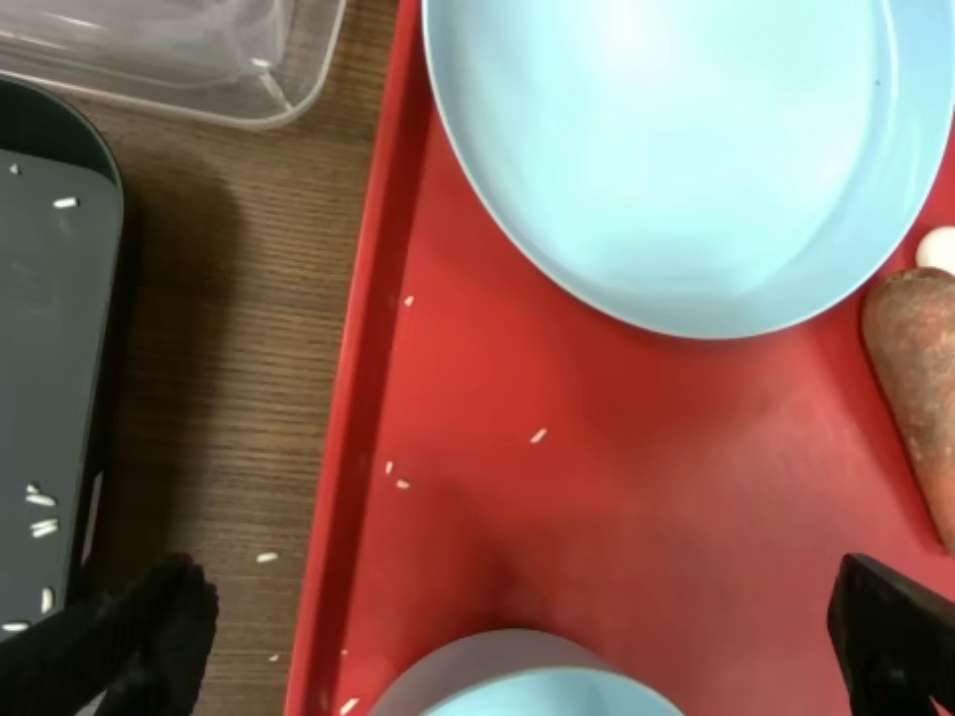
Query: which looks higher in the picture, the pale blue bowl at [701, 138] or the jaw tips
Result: In the picture, the pale blue bowl at [701, 138] appears higher than the jaw tips.
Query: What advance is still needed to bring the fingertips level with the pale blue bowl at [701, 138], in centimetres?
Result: Roughly 15.9 centimetres ahead of the tips.
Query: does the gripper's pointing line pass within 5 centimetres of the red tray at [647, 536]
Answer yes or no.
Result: No
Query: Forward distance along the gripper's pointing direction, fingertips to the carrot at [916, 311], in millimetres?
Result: 129 millimetres more.
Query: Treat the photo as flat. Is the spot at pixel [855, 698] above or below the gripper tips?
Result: The spot at pixel [855, 698] appears below the gripper tips in the photo.
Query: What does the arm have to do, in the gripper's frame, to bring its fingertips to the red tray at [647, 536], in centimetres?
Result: In the end effector's own frame, reaching the red tray at [647, 536] takes a move of 4.5 centimetres to the right, 8.4 centimetres down and 10.7 centimetres forward.
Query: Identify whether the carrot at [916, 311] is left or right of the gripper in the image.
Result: From what I can see, right.
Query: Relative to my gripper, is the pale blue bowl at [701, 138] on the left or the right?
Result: That's right.
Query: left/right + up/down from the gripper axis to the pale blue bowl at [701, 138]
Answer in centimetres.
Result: Move the gripper 6.1 centimetres to the right and 4.4 centimetres up.
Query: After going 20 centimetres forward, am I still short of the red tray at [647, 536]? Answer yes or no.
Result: No
